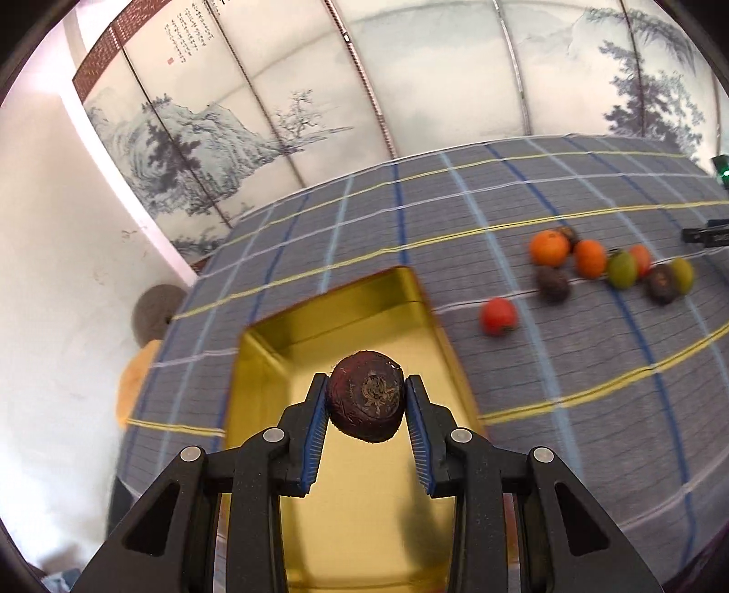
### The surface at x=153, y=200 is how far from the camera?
46.8 inches

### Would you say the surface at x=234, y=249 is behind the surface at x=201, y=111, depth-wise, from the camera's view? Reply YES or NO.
NO

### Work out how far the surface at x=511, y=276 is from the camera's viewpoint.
9.9 inches

